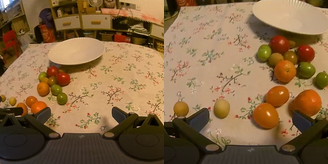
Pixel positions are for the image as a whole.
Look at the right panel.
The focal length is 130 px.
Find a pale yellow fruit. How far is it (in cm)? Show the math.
Position in the image: (221, 108)
Edge pixels: (220, 118), (222, 98)
Size in pixels = sqrt((222 - 220)^2 + (118 - 98)^2) = 20 px
Physical size ≈ 3.0 cm
Depth = focal length * physical size / size in pixels = 130 * 3.0 / 20 = 19.5 cm
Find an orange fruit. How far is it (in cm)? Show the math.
Position in the image: (266, 115)
Edge pixels: (258, 125), (274, 107)
Size in pixels = sqrt((274 - 258)^2 + (125 - 107)^2) = 24 px
Physical size ≈ 3.2 cm
Depth = focal length * physical size / size in pixels = 130 * 3.2 / 24 = 17.3 cm
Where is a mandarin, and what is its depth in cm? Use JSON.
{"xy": [307, 102], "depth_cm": 16.1}
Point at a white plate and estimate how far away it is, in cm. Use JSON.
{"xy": [291, 15], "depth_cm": 33.6}
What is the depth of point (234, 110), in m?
0.195
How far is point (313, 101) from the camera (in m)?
0.161
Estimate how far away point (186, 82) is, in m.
0.226
